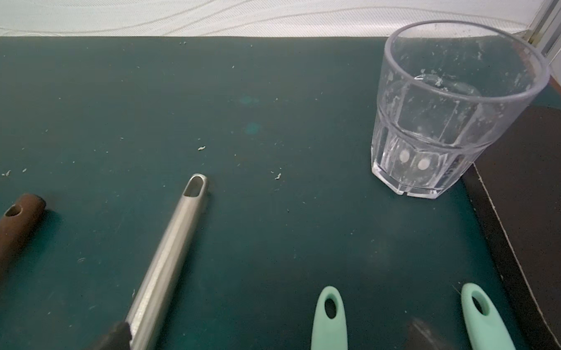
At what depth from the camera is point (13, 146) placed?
262 mm

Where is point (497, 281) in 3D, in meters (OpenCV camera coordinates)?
(0.136, 0.063, 0.184)

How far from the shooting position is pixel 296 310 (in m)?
0.172

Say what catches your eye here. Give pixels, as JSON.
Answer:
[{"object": "clear glass", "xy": [455, 108]}]

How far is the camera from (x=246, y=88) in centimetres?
32.1

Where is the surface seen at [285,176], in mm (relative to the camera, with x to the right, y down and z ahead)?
(4, 1, 239)

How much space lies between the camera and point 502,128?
0.570ft

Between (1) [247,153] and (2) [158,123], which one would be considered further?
(2) [158,123]

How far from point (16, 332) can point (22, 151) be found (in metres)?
0.173

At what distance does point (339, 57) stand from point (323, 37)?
5.7cm

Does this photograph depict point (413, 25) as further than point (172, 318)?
Yes

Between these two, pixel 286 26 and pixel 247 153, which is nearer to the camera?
pixel 247 153

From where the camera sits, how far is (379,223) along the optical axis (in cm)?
21.1

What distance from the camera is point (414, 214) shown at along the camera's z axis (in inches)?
8.49

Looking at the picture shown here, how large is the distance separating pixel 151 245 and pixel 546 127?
0.328 meters

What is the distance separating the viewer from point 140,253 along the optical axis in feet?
0.635

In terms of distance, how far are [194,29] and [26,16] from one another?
11.26 inches

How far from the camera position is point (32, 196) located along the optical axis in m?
0.205
